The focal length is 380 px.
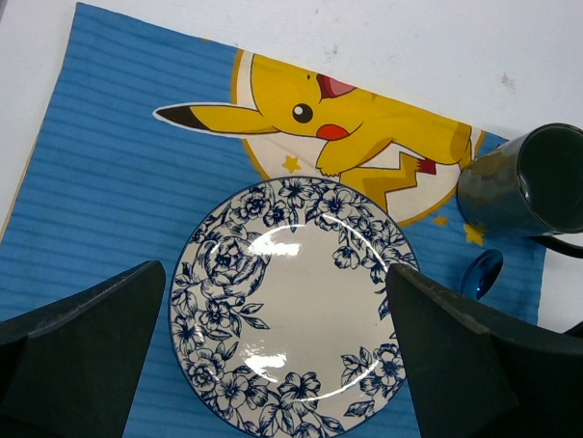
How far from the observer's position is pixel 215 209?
302 mm

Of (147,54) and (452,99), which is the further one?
(452,99)

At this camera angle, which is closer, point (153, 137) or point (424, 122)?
point (153, 137)

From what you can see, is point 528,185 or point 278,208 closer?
point 278,208

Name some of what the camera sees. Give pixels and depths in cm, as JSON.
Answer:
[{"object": "plate", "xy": [293, 327], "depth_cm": 31.8}, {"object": "mug", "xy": [534, 182], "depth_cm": 36.1}]

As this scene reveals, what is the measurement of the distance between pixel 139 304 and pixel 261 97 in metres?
0.260

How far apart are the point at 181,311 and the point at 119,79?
202 mm

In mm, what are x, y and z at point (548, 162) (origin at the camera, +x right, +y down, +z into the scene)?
(231, -51, 337)

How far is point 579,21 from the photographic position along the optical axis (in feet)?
1.416

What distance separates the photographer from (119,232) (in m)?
0.305

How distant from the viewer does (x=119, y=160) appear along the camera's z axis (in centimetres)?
31.1

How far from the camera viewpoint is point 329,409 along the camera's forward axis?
1.011 ft

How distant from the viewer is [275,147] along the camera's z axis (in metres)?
0.339

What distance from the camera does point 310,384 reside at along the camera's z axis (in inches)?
12.33

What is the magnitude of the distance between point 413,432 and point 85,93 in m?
0.404

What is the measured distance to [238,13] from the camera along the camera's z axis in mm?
354

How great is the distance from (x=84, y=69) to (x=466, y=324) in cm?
34.7

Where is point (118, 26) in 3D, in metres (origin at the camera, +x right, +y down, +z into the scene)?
(-0.150, -0.166, 0.324)
